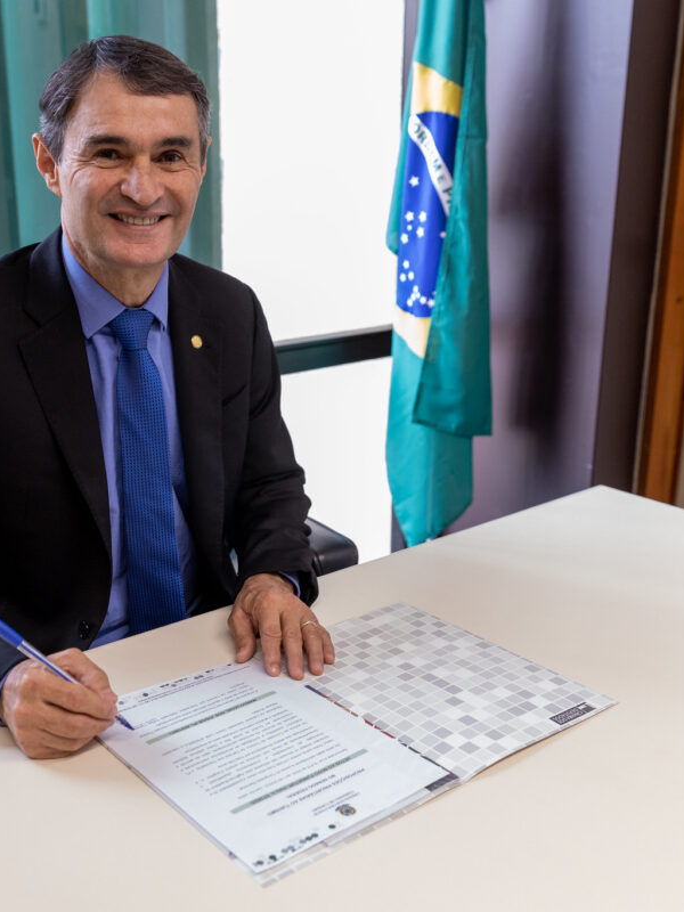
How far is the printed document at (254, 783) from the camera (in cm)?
94.2
